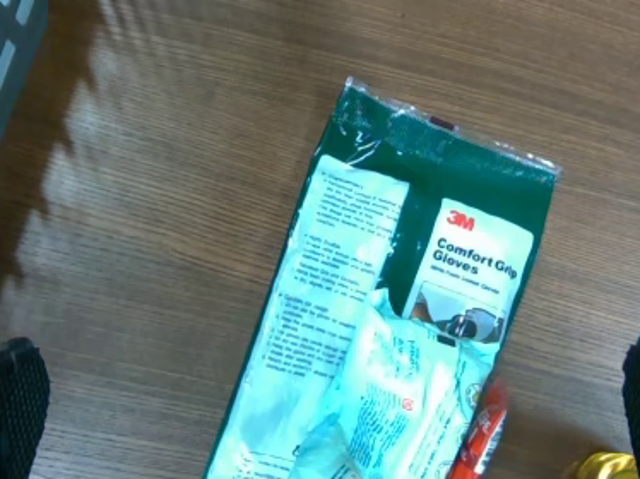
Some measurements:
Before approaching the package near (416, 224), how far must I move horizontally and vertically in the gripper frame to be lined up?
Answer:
right 4.3 centimetres / down 8.5 centimetres
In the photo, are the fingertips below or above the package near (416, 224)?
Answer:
below
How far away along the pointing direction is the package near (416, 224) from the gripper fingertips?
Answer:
18.6 centimetres
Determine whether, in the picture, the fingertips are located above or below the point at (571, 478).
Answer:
above
